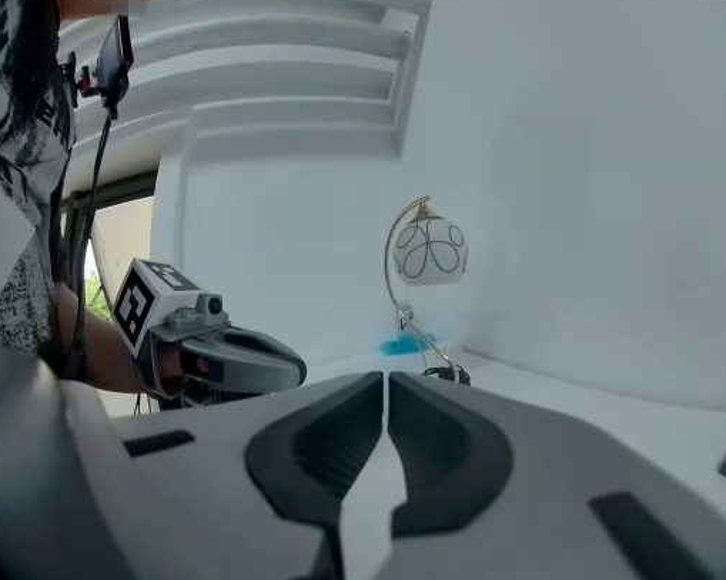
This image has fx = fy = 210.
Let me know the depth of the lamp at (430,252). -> 12.2 inches
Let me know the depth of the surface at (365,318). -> 32.2 inches
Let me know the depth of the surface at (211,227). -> 26.8 inches
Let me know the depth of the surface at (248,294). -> 28.2 inches
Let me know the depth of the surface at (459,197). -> 21.7 inches
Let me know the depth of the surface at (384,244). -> 33.0 inches
